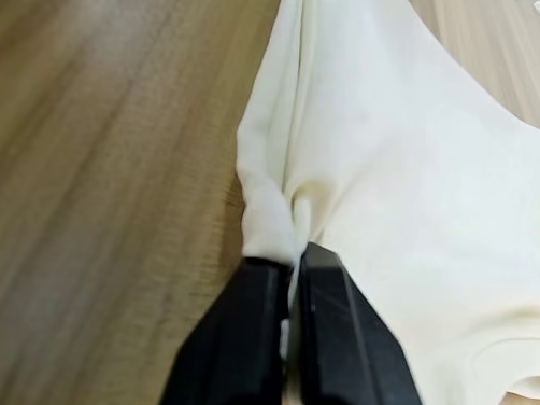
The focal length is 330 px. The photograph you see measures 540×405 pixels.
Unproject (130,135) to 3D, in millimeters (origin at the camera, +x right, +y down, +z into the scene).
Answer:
(-43, -21, 102)

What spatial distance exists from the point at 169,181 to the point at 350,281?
63 millimetres

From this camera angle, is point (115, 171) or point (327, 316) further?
point (115, 171)

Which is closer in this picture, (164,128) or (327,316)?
(327,316)

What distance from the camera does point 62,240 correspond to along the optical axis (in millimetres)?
82

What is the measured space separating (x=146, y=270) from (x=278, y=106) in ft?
0.262

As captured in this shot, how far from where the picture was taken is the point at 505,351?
0.487ft

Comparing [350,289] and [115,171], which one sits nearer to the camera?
[350,289]

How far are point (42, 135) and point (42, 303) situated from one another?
4.5 cm

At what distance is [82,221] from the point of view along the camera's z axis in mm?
86

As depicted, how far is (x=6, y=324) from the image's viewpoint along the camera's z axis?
7.0cm

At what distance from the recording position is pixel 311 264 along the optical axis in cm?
7.3

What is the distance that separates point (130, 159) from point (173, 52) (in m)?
0.050

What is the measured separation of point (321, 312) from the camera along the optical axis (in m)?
0.063

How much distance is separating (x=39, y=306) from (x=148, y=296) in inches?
0.97

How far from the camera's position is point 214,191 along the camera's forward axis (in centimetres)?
10.7

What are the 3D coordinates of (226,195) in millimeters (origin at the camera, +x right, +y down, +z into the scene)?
(-14, -2, 107)

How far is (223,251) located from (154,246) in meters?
0.020

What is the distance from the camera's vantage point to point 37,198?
0.083 m

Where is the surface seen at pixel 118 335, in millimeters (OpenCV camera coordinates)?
(-38, 34, 80)

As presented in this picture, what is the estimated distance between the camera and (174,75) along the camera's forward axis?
0.120 m
